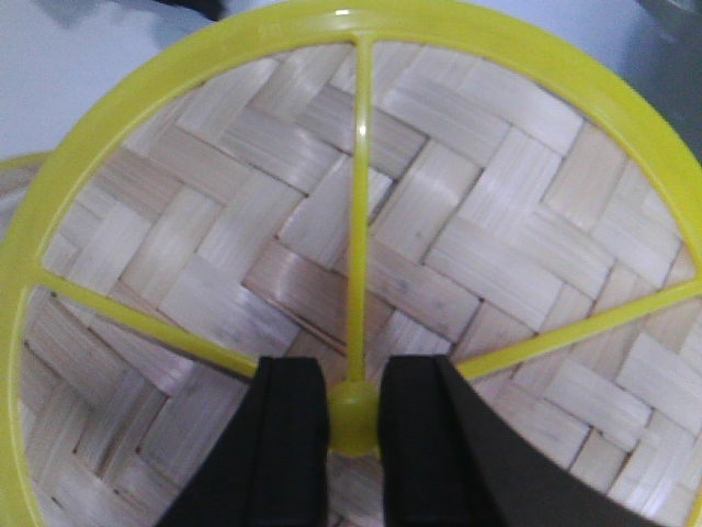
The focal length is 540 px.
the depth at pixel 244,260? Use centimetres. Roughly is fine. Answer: 14 cm or so.
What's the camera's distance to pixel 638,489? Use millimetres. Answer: I'd say 130 mm.
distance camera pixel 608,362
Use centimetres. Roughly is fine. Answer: It's 14 cm away.
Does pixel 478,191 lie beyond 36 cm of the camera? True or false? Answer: False
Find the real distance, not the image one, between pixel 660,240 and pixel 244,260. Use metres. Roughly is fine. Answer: Straight line: 0.11 m.
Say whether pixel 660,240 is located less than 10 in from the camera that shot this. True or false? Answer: True
